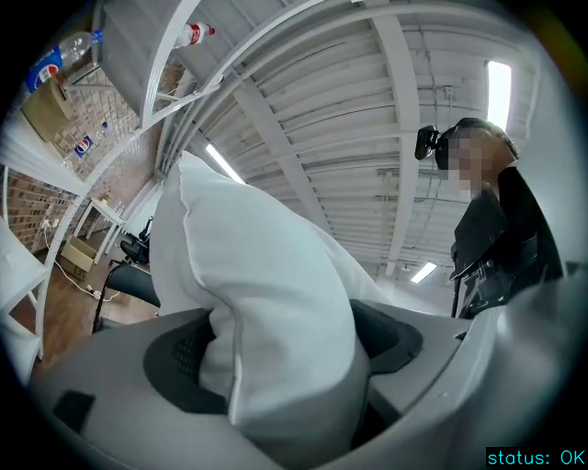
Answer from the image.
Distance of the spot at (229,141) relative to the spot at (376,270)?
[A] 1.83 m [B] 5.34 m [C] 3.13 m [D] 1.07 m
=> B
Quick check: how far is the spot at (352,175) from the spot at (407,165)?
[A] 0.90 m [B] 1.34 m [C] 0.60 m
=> A
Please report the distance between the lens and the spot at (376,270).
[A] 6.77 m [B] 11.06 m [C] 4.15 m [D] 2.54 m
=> C
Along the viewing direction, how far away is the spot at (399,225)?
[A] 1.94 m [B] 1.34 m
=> A
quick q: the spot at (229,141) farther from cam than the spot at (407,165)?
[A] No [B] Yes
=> B
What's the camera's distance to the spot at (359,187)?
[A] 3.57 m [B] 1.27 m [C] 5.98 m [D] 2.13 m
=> D
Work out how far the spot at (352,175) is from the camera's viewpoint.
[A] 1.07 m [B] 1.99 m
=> B
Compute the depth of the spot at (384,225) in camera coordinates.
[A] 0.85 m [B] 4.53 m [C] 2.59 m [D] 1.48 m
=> C
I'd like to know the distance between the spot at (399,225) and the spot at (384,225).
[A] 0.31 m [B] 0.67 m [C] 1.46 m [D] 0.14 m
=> B
